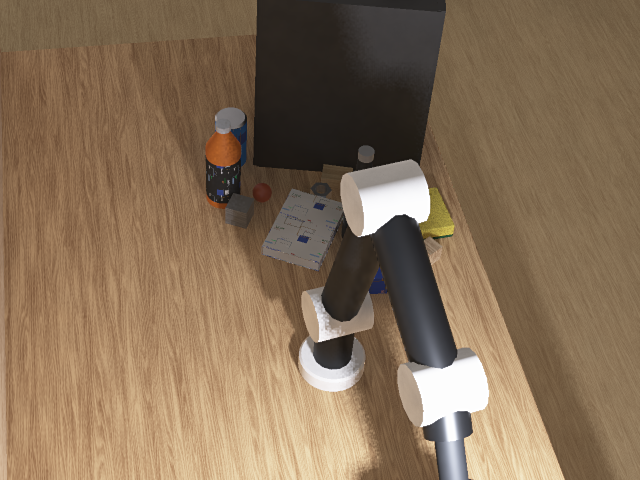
Camera distance of the book @ (304, 230)? A rough figure will do.
approximately 2.3 m

How far does the nut @ (321, 188) lie from the point of view of this shot? A rough figure will do.
approximately 2.4 m

How far from the spot at (290, 14) is the ball @ (262, 192)? A rough figure will do.
approximately 0.4 m

Estimate depth: the bottle @ (222, 165). A rough figure will do.
approximately 2.3 m

Depth to the ball @ (262, 192), please. A rough figure will do.
approximately 2.4 m

Give me the depth of the spot at (383, 91). A rough figure will do.
approximately 2.3 m

